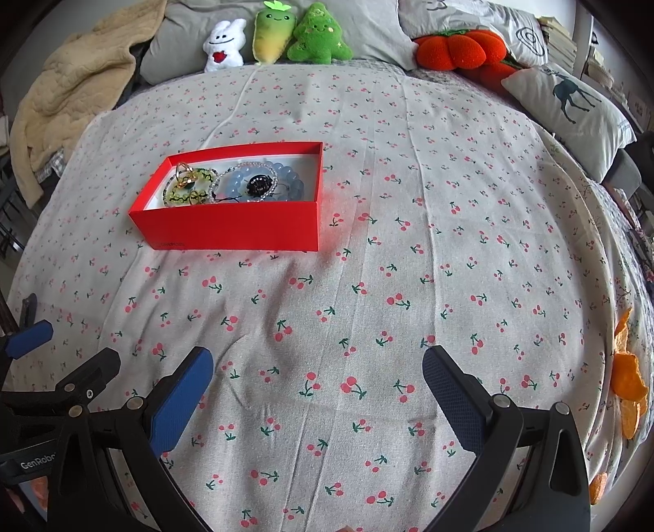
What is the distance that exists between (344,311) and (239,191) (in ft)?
0.46

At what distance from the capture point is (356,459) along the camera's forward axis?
12.9 cm

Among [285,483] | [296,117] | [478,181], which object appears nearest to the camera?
[285,483]

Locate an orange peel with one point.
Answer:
(628,380)

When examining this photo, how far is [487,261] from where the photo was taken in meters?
0.21

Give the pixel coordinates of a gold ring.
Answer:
(185, 171)

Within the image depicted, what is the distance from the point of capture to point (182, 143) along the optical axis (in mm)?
313

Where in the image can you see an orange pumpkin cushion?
(462, 51)

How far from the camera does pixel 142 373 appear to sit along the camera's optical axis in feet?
0.52

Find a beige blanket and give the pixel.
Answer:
(73, 90)

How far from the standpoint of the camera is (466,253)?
0.21 metres

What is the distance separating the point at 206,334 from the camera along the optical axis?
0.18 m

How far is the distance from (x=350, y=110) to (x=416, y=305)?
1.091ft

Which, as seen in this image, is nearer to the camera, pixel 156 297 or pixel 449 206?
pixel 156 297

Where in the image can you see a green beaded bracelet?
[191, 192]

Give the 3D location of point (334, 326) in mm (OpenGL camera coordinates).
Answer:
(11, -38, -186)

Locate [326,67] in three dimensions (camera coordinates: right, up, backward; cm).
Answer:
(1.3, 42.3, -37.9)

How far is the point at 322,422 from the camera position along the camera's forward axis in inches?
5.62

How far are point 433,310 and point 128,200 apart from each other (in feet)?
1.25

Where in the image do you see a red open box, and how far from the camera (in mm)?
[232, 227], 198 mm

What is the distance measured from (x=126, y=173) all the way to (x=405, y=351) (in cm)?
45.6

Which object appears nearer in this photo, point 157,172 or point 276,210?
point 276,210

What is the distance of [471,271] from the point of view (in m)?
0.20
